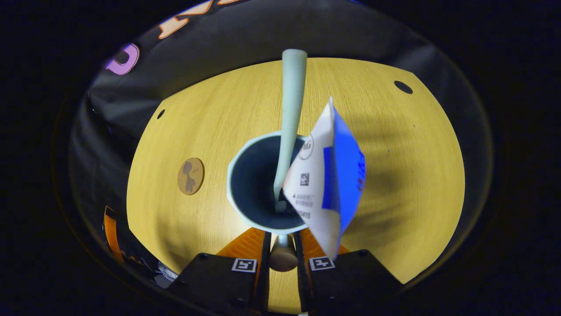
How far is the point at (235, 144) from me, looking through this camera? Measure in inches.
9.6 in
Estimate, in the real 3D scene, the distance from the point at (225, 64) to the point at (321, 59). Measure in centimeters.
30.0 cm
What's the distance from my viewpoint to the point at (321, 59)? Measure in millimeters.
286 mm
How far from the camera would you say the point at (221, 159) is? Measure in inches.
9.5 in
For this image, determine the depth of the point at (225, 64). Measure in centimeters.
32.4 cm
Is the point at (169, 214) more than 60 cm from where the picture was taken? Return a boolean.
false
